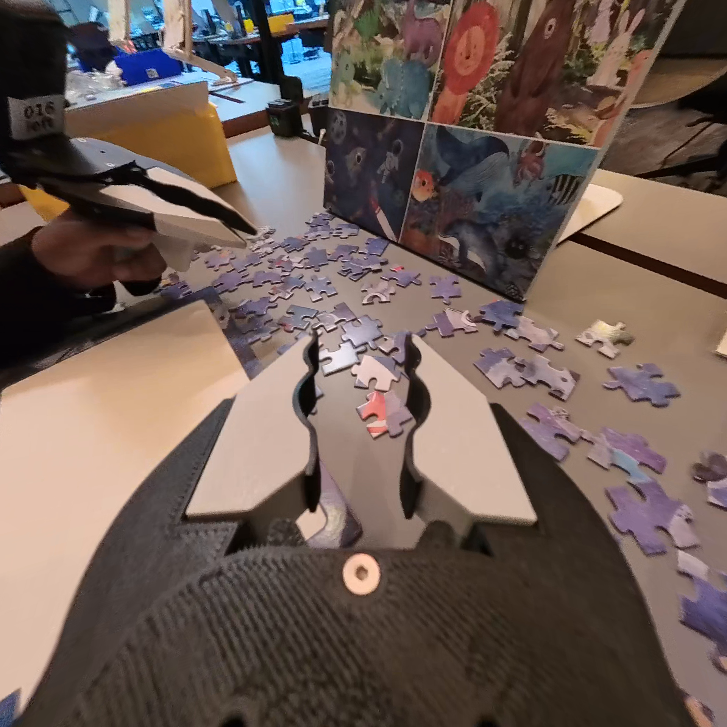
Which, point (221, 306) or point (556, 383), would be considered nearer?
point (556, 383)

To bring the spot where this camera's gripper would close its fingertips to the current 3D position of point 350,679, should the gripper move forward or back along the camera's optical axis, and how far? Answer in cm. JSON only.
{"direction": "back", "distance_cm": 11.3}

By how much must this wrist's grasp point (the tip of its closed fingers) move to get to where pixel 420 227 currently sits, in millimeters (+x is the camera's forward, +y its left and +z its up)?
(166, -59, 128)

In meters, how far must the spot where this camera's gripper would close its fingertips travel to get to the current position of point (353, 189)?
0.29

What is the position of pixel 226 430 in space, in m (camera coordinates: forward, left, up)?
(0.082, 0.037, -0.018)

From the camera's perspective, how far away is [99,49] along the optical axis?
185.9 cm

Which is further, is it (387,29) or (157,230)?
(387,29)

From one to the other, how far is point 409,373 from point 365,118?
33.1cm

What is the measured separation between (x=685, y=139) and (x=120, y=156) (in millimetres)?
3251

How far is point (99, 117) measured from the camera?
0.38 m

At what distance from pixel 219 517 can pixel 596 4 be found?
31.5cm

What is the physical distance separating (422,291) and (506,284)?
0.07m

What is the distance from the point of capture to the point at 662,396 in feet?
0.65

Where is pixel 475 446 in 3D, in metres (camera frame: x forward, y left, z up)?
(0.077, -0.028, -0.021)

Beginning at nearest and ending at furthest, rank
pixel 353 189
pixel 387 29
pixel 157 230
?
pixel 157 230, pixel 387 29, pixel 353 189

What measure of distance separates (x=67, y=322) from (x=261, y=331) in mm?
216

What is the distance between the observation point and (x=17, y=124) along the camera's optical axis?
8.31 inches

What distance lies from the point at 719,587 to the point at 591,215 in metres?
0.34

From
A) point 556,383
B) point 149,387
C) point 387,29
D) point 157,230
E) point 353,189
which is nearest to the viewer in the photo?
point 556,383

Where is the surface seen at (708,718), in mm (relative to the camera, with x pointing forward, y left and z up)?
(115, -130, -134)

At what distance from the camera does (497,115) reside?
23.5 centimetres

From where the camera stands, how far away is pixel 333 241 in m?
0.37

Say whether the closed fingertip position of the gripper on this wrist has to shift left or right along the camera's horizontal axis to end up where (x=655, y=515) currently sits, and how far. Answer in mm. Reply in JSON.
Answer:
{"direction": "right", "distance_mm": 150}

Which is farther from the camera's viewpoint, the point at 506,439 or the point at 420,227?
the point at 420,227

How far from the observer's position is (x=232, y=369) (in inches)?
10.13

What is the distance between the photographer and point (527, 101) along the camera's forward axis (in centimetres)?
21.8

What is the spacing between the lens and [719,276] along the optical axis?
10.24 inches
